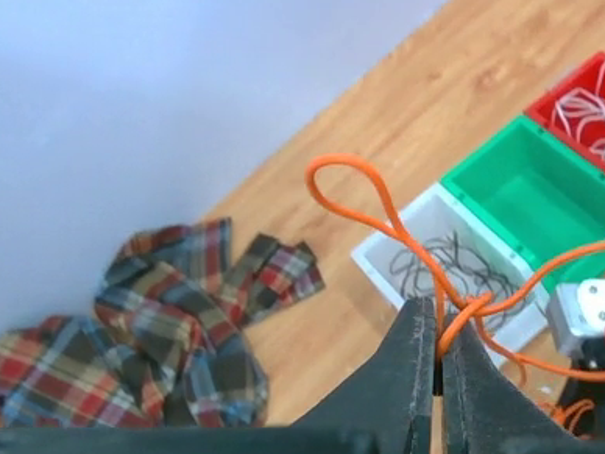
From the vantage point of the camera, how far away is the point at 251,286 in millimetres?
804

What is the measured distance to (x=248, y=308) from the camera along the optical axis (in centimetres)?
79.6

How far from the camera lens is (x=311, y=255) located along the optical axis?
80.4 centimetres

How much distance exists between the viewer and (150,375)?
771 mm

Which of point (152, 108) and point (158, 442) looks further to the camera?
point (152, 108)

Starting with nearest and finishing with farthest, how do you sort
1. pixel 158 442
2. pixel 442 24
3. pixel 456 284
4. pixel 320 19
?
pixel 158 442, pixel 456 284, pixel 320 19, pixel 442 24

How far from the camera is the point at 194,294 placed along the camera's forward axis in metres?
0.820

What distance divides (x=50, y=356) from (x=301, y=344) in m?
0.274

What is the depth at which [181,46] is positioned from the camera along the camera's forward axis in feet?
2.490

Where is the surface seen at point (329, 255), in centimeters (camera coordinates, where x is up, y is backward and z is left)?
(-3.3, -80.1, -3.5)

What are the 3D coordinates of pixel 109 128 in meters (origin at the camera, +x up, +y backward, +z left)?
(0.104, -0.770, 0.198)

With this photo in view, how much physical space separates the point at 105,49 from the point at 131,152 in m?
0.124

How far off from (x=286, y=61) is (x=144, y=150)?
0.652 feet

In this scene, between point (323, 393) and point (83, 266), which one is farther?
point (83, 266)

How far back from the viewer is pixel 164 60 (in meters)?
0.758

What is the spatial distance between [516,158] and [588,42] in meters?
0.221

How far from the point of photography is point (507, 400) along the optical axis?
0.287 ft

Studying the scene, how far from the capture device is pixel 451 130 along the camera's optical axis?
0.825 meters

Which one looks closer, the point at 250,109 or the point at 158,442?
the point at 158,442

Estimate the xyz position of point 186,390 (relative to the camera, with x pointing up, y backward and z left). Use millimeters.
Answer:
(-174, -751, 118)

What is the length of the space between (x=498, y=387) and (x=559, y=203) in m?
0.674

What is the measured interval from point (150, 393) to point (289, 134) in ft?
1.207

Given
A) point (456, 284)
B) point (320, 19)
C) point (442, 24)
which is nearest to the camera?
point (456, 284)
